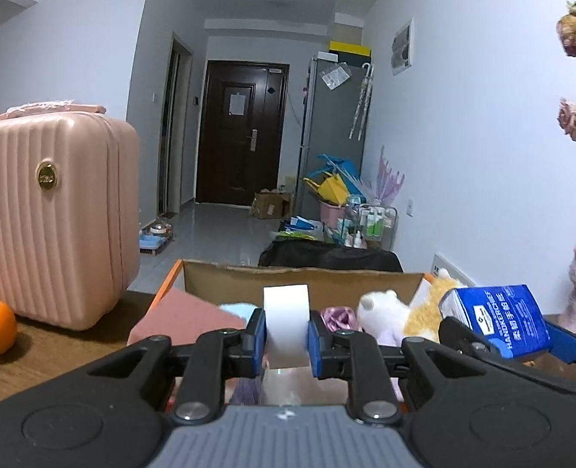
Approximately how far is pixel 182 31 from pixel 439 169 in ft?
10.341

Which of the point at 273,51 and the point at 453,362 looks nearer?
the point at 453,362

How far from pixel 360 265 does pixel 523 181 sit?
0.613 metres

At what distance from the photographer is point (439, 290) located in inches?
11.80

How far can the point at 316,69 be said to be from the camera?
8.426 feet

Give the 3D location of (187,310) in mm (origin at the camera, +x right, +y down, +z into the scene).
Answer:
(-74, 57, 226)

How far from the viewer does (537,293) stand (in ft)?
2.233

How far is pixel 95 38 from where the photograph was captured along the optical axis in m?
1.960

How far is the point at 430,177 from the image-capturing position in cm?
145.7

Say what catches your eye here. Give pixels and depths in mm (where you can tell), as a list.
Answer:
- pink sponge [180, 320]: 205 mm
- yellow plush [430, 307]: 302 mm
- white plush toy [383, 314]: 331 mm
- open cardboard box [301, 280]
- pink suitcase [38, 218]: 244 mm
- white sponge block [285, 324]: 137 mm

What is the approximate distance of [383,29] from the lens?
2224mm

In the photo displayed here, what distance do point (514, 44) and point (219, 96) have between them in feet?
13.461

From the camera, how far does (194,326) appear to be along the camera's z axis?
20.6 cm

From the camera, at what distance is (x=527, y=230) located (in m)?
0.752

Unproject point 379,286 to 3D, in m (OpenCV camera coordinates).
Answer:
(0.120, 0.069, 0.409)

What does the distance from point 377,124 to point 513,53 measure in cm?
166.2

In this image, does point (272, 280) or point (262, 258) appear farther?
point (262, 258)

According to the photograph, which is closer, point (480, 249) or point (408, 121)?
point (480, 249)
